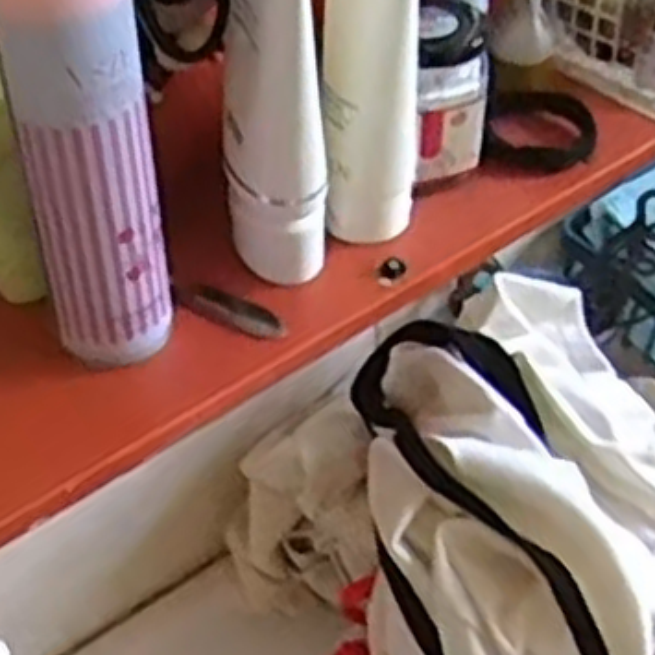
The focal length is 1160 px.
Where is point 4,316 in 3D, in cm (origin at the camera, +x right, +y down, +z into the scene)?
(-12.6, -0.4, 44.5)

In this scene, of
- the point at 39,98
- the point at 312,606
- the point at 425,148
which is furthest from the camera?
the point at 312,606

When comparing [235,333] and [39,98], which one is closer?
[39,98]

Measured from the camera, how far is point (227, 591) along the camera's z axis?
2.157 feet

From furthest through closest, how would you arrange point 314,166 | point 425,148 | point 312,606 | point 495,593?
point 312,606, point 495,593, point 425,148, point 314,166

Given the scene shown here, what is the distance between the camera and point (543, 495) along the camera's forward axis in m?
0.54

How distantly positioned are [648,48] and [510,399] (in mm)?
180

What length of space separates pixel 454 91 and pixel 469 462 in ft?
0.56

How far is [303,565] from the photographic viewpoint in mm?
660

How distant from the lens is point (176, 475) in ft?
2.12

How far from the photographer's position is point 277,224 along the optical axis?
1.460 ft

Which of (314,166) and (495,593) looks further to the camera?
(495,593)

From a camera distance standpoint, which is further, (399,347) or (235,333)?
(399,347)

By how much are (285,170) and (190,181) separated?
0.210ft

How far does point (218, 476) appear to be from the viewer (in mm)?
652

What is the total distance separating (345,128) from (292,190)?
0.116 ft

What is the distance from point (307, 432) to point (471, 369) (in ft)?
0.32

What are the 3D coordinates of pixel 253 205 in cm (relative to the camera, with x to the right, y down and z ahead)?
(-2.9, -4.7, 44.6)

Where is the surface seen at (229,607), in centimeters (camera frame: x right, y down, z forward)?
(-5.5, 15.7, 65.5)

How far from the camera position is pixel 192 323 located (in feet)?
1.47

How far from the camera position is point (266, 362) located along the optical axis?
44.1 centimetres

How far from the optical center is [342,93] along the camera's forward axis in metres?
0.44

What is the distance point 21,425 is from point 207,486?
9.48 inches
